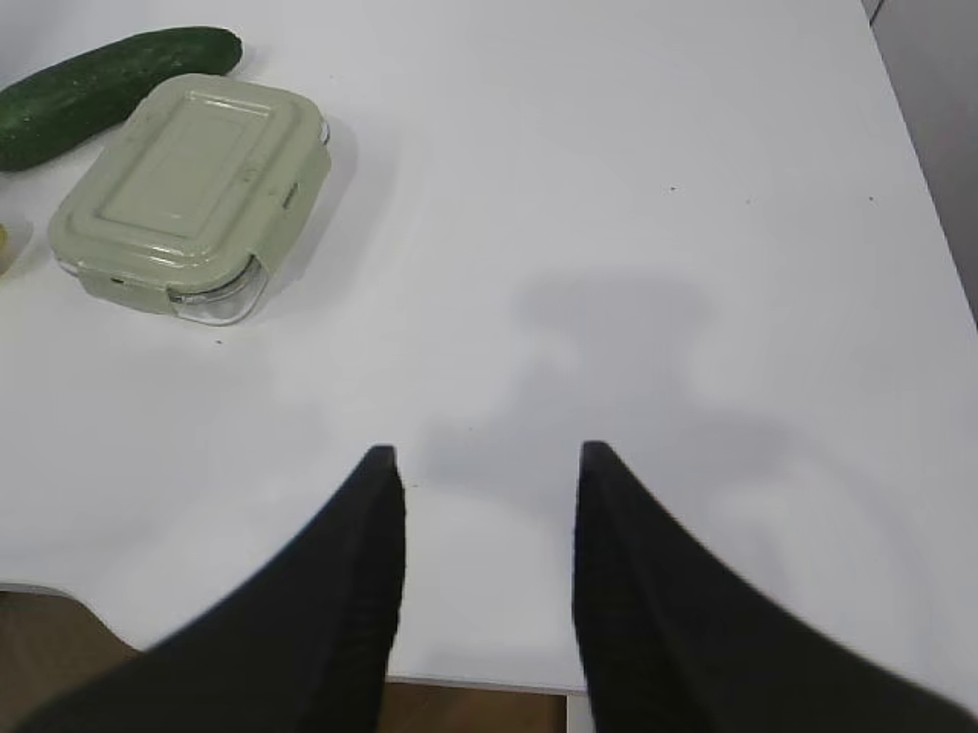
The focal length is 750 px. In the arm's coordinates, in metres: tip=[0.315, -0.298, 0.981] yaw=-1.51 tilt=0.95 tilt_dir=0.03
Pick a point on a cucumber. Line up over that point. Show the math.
Cucumber: at (72, 100)
Spot straight below the gripper: (455, 669)
Offset right in the picture ≈ -0.226 m
Offset up in the picture ≈ 0.307 m
Picture right, in the arm's axes = (cos(yaw), sin(yaw)) = (cos(-1.51), sin(-1.51)) = (0.061, -0.998)
Picture up, in the arm's axes = (-sin(yaw), cos(yaw)) = (0.998, 0.061)
Move = offset right × picture right + offset up × picture up = -0.226 × (0.061, -0.998) + 0.307 × (0.998, 0.061) = (0.293, 0.244) m
New position = tip + move = (0.315, -0.298) + (0.293, 0.244) = (0.608, -0.054) m
Distance to move = √(0.293² + 0.244²) = 0.381 m
Lined up before moving (within 0.02 m)? 0.381 ≥ 0.02, so no
